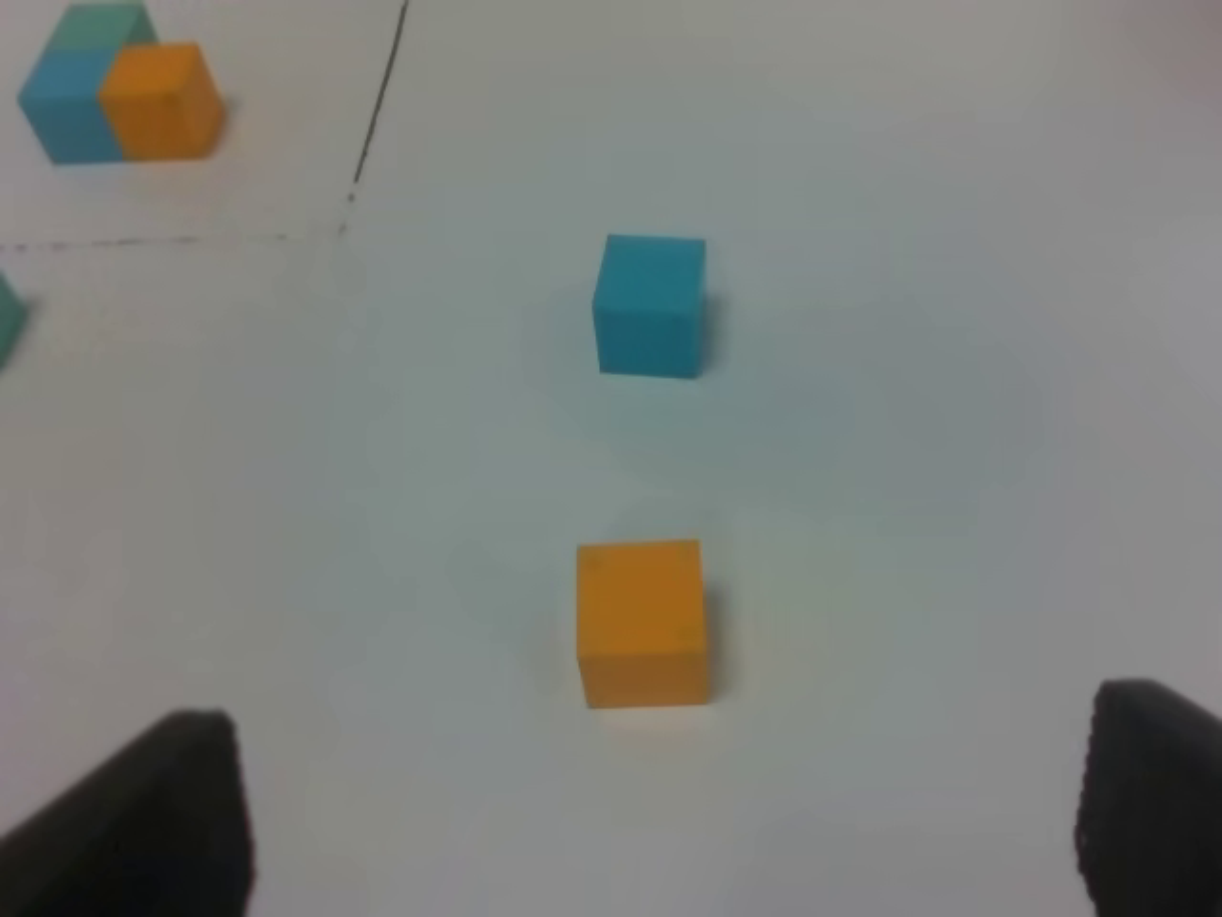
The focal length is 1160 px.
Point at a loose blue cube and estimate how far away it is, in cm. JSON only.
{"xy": [650, 304], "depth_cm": 44.5}
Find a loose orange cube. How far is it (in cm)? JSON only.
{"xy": [644, 619], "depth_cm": 36.3}
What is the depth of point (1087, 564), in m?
0.412
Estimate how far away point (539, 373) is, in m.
0.477
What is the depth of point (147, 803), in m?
0.098
